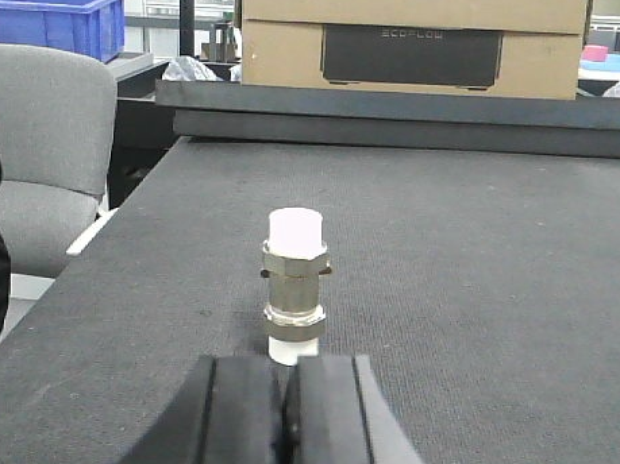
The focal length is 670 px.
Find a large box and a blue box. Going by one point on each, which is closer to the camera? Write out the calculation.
Large box: pixel (431, 10), depth ≈ 91.8 cm
Blue box: pixel (80, 20), depth ≈ 150.7 cm
Comparison: 91.8 < 150.7
Closer: large box
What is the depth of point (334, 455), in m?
0.081
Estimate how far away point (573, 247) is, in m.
0.614
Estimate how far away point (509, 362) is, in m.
0.425
